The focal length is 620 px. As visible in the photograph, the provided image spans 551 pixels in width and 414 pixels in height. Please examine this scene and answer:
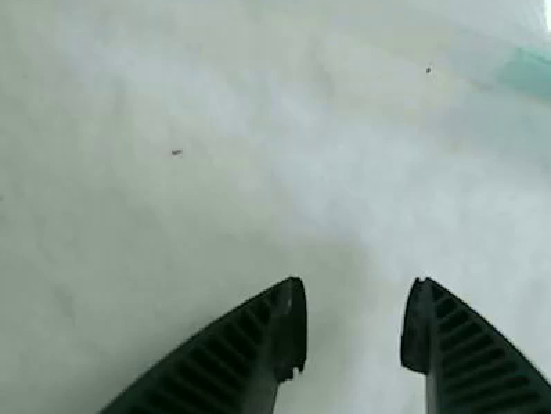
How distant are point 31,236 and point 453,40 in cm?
11.2

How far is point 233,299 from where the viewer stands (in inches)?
5.85

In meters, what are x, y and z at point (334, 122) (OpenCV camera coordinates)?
(0.014, -0.021, 0.153)

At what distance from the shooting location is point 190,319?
0.147 metres

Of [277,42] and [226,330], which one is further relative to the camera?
[277,42]

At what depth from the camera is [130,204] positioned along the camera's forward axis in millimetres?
151

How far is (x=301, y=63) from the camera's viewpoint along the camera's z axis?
155 mm

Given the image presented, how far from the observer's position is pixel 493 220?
0.505 ft

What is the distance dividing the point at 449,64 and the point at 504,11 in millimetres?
21

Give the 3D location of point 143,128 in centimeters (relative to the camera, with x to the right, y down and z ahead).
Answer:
(-3.1, -1.9, 15.4)

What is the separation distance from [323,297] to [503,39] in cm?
8.1

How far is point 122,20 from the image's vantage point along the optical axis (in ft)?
0.511

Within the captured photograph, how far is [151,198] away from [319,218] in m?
0.039

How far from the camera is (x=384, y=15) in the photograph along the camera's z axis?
157 millimetres

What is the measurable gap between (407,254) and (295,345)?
4.1 centimetres

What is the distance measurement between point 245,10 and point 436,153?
5.9 centimetres

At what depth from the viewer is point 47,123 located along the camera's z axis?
15.3cm

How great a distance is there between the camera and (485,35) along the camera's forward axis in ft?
0.516

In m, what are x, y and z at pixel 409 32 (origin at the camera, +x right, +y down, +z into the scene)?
(0.034, -0.044, 0.157)

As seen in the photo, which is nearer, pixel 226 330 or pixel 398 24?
pixel 226 330
